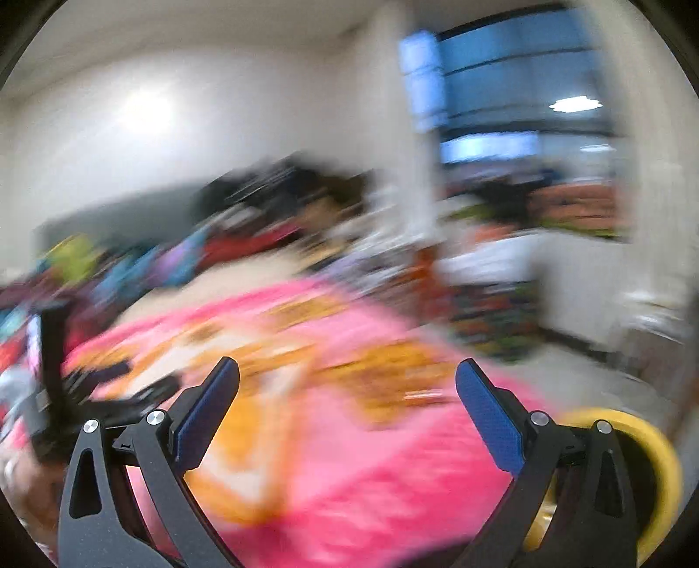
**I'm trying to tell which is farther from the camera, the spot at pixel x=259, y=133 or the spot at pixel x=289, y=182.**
The spot at pixel x=259, y=133, it's more distant.

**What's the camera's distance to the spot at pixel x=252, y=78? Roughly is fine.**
That's 185 cm.

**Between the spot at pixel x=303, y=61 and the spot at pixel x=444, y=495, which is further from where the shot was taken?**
The spot at pixel x=303, y=61 is more distant.

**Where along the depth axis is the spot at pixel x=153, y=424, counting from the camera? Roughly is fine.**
6 cm, roughly.

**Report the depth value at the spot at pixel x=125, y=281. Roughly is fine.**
98 cm or so.

